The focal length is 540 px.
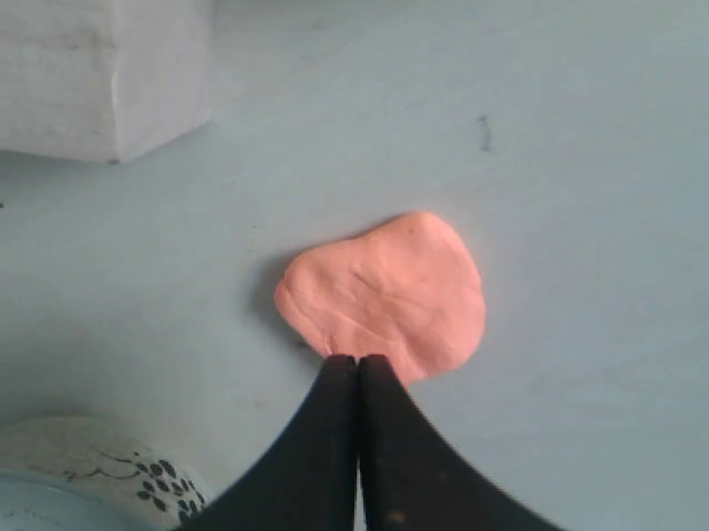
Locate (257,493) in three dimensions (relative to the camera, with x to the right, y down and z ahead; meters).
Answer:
(-0.012, 0.031, 0.068)

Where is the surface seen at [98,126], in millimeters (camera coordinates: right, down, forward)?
(-49, -22, 106)

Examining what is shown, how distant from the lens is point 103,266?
0.18 m

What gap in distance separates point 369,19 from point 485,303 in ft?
0.31

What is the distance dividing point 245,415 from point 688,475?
0.16 metres

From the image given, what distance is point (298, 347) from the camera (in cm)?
19.1

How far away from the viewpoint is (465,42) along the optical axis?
0.502 ft

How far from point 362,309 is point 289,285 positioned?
2.4 centimetres

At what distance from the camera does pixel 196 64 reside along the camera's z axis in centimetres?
14.3

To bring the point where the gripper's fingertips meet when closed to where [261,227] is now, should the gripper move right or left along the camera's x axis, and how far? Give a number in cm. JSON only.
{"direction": "left", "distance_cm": 3.1}

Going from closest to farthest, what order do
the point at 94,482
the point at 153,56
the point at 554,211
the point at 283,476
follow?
the point at 283,476, the point at 153,56, the point at 94,482, the point at 554,211

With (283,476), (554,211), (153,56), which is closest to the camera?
(283,476)

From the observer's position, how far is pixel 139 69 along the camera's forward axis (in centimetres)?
10.8

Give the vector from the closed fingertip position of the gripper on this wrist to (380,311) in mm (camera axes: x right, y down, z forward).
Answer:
(7, -12, 50)

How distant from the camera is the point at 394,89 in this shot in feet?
0.52

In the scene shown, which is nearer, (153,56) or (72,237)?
(153,56)

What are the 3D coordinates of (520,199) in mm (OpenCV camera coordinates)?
(51, -13, 167)

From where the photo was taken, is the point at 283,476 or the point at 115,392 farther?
the point at 115,392

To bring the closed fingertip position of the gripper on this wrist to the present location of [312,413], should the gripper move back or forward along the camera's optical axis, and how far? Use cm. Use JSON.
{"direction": "back", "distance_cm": 3.0}

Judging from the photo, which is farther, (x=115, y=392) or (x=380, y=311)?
(x=115, y=392)

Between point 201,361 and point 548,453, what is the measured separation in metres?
0.13

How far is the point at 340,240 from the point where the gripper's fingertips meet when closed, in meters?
0.06

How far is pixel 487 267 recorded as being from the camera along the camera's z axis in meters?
0.17

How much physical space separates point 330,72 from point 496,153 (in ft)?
0.18

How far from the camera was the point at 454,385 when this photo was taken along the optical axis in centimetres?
19.1

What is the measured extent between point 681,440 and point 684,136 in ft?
0.35

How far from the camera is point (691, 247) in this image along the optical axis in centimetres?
16.8
